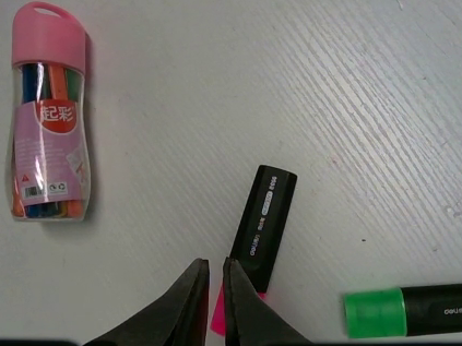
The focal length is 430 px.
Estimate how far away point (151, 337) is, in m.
0.081
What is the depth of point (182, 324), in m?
0.090
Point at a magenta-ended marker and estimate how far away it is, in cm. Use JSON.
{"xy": [261, 227], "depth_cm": 25.0}
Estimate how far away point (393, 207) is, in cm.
24.7
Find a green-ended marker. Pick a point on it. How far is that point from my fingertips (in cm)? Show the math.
Where the fingertips would meet: pixel (215, 270), depth: about 14.9 cm
Green-ended marker: pixel (406, 311), depth: about 23.3 cm
Forward = object depth - fingertip depth = 23.3 - 14.9 = 8.4 cm
Right of the fingertips: about 10.1 cm
Down from the fingertips: about 3.2 cm
Straight-line distance = sqrt(forward^2 + right^2 + down^2) = sqrt(8.4^2 + 10.1^2 + 3.2^2) = 13.5 cm
